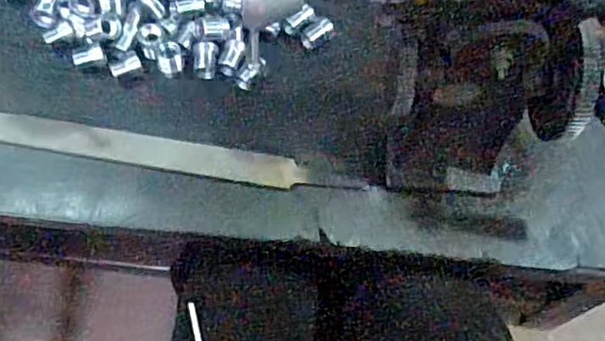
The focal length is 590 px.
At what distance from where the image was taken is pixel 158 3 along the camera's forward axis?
0.458m

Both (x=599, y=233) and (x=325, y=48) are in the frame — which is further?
(x=325, y=48)

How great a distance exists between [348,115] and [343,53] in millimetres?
54

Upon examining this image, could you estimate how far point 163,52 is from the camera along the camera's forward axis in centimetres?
45.6

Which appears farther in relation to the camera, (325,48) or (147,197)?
(325,48)

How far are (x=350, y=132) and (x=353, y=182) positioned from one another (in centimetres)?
4.0

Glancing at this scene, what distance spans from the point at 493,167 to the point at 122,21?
0.994 feet

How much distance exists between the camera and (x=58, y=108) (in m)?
0.440

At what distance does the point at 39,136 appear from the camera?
0.426 m

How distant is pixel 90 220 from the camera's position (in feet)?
1.358

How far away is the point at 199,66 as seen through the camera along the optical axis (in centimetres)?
45.4

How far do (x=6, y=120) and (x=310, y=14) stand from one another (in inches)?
9.76

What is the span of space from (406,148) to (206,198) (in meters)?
0.150

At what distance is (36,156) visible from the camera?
0.421 metres

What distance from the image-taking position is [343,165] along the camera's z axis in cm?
43.5

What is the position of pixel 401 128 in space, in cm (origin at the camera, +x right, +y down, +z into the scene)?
(7.3, -3.1, 43.6)

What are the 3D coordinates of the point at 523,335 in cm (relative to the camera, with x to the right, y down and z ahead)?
(37.0, 27.6, 100.0)

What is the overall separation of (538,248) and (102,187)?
1.030 feet

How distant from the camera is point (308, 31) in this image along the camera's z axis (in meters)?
0.472

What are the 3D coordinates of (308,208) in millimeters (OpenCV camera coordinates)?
(4, 27, 416)
